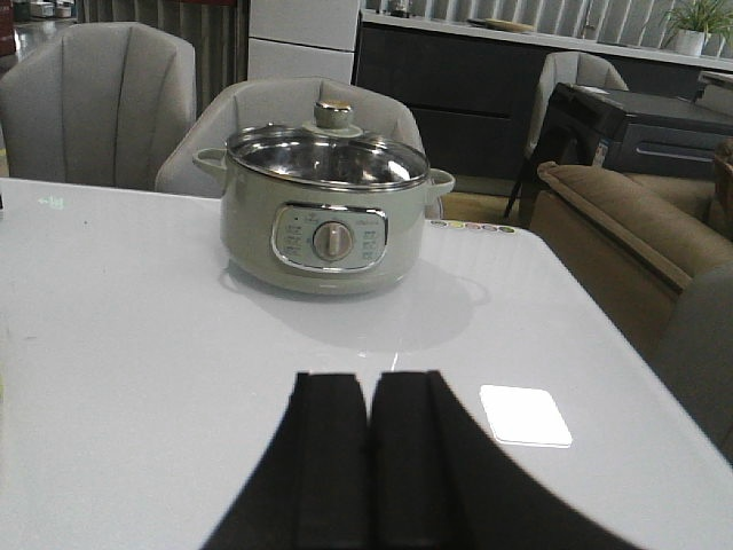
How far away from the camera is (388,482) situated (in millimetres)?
86

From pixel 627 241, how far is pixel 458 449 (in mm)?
1346

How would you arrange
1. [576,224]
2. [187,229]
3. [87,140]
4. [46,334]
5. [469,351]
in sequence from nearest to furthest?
[46,334] → [469,351] → [187,229] → [87,140] → [576,224]

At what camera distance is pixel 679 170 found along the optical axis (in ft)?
5.88

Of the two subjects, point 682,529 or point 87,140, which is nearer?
point 682,529

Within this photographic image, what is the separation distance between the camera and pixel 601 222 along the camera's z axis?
140.7 centimetres

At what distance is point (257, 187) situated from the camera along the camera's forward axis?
22.81 inches

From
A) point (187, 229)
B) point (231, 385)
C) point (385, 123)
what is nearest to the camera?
point (231, 385)

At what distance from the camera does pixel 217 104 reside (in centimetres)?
96.7

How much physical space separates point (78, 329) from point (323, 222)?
0.823 feet

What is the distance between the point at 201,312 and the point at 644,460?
43.0cm

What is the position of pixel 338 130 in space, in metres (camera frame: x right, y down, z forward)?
(-0.028, -0.150, 0.641)

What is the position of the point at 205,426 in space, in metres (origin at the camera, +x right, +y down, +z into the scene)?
(-0.122, 0.127, 0.439)

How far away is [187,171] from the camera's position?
0.92m

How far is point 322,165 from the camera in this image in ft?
1.96

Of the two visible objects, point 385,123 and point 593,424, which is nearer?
point 593,424

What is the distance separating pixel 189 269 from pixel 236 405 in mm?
243

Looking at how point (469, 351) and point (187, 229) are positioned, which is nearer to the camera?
point (469, 351)

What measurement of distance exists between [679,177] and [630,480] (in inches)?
64.14

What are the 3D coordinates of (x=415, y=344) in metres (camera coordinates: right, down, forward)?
(0.054, 0.085, 0.582)

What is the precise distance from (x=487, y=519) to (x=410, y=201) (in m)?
0.55

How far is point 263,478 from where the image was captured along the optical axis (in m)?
0.08

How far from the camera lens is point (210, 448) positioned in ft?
1.38
